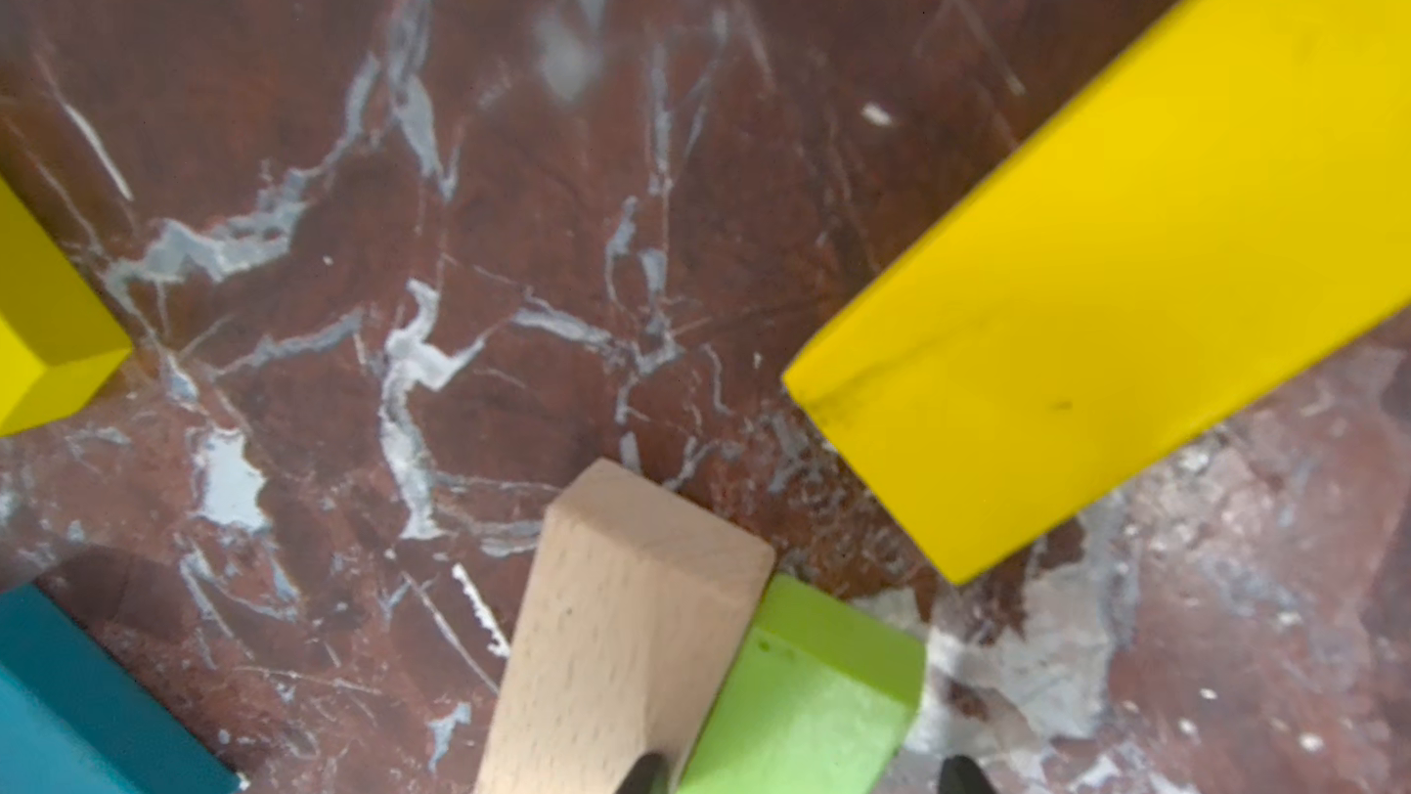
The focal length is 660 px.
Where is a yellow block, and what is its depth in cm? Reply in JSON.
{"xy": [1307, 151], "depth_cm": 5.3}
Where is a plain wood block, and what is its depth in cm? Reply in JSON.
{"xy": [642, 591], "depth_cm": 8.5}
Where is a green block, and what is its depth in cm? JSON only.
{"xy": [818, 697], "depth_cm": 8.6}
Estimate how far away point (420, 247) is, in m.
0.092
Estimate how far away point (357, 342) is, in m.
0.100
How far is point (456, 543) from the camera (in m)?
0.109
